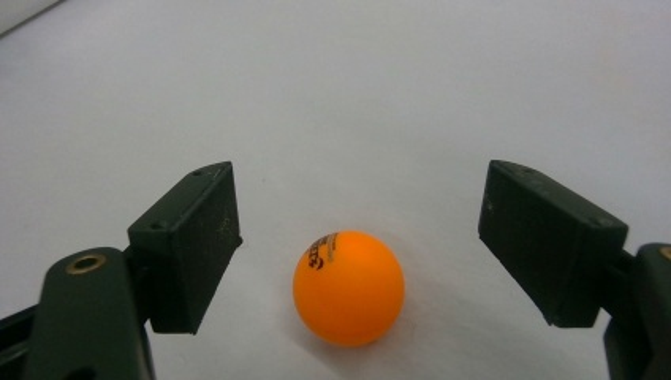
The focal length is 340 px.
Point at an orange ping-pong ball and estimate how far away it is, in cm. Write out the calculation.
Location: (348, 285)
Edges: (348, 231), (348, 345)
Apparent size = 345 - 231 = 114 px
Physical size ≈ 3.9 cm
Distance from the camera = focal length · physical size / apparent size = 340 · 3.9 / 114 = 11.6 cm
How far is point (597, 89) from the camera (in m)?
0.191
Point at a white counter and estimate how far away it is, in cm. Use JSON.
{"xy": [380, 95], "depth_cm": 20.8}
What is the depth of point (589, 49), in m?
0.209
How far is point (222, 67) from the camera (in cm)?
24.3
